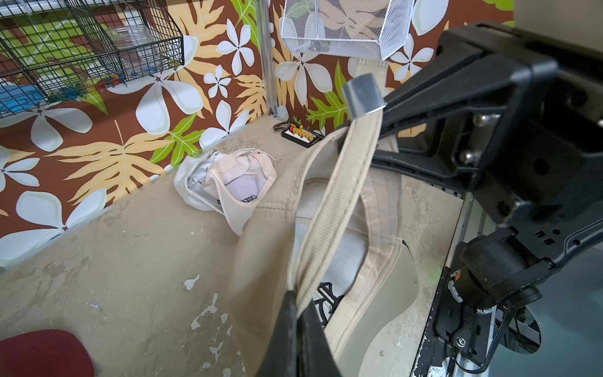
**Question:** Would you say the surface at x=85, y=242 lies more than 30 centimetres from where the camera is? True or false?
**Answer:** true

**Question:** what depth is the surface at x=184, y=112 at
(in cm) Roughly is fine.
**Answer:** 64 centimetres

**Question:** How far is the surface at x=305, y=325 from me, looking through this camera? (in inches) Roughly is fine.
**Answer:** 3 inches

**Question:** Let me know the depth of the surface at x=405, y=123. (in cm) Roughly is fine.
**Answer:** 11 centimetres

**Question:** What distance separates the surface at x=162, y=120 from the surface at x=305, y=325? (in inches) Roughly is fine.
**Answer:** 27 inches

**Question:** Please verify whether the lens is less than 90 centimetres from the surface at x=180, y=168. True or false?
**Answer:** true

